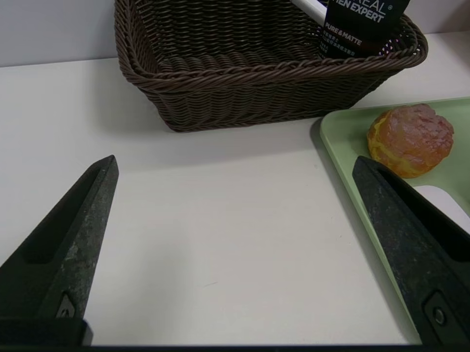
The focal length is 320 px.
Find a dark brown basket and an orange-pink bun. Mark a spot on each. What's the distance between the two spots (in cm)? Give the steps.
Dark brown basket: pixel (240, 83), depth ≈ 27.1 cm
Orange-pink bun: pixel (411, 139), depth ≈ 29.2 cm
Gap across the image ≈ 16.8 cm
Depth gap = 29.2 − 27.1 = 2.1 cm
Distance = √(gap across the image² + depth gap²) = √(16.8² + 2.1²) = 16.9 cm
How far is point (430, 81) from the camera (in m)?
0.422
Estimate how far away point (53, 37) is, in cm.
41.5
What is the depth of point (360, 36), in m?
0.305
